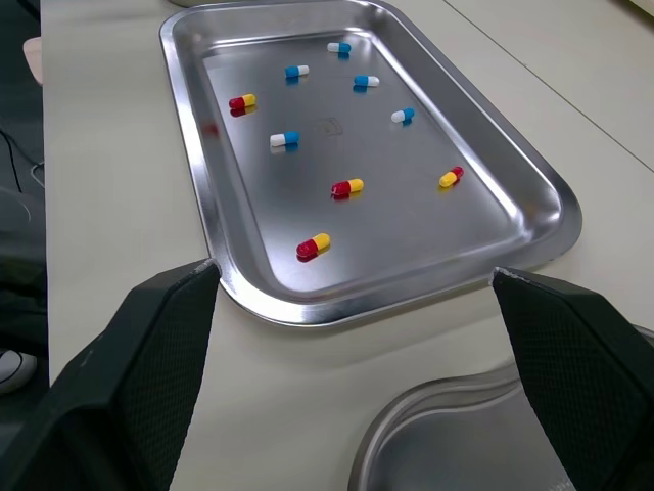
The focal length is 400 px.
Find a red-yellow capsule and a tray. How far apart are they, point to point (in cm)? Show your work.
Red-yellow capsule: pixel (341, 188), depth ~ 24.4 cm
Tray: pixel (412, 239), depth ~ 23.1 cm
Gap across the image ~ 5.1 cm
Depth gap = 24.4 - 23.1 = 1.3 cm
Distance = sqrt(gap across the image**2 + depth gap**2) = sqrt(5.1**2 + 1.3**2) = 5.3 cm
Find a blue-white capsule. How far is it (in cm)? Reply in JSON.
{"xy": [291, 137], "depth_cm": 26.9}
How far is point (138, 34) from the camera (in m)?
0.34
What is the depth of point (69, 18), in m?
0.35
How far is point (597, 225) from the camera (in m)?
0.25
